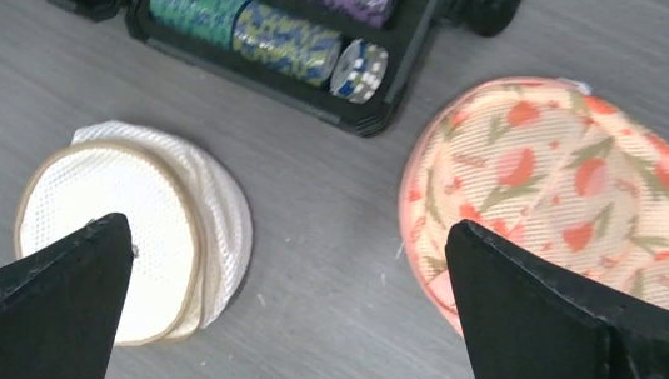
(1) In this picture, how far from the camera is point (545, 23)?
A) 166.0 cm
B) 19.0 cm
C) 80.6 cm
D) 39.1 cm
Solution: D
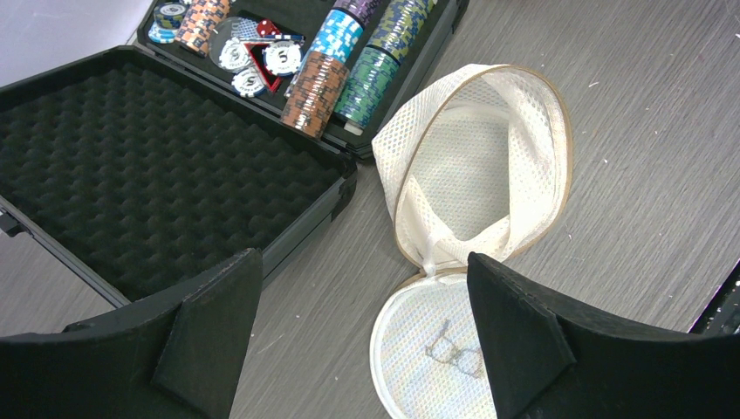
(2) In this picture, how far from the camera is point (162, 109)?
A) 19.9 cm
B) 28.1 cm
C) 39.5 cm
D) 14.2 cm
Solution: C
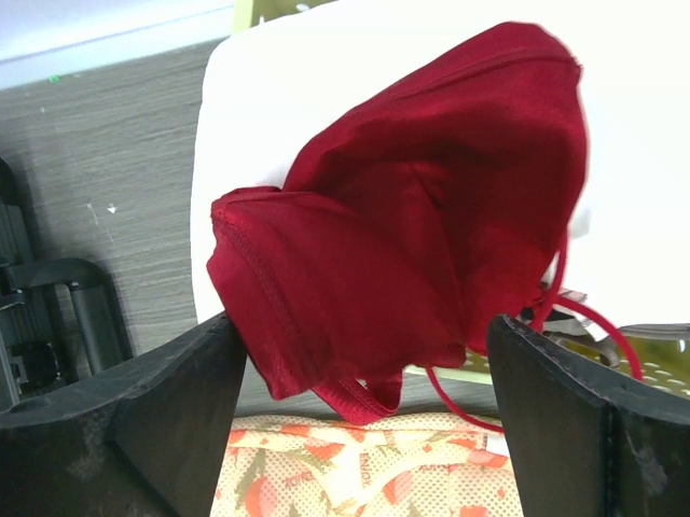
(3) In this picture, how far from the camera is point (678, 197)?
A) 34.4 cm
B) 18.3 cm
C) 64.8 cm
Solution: B
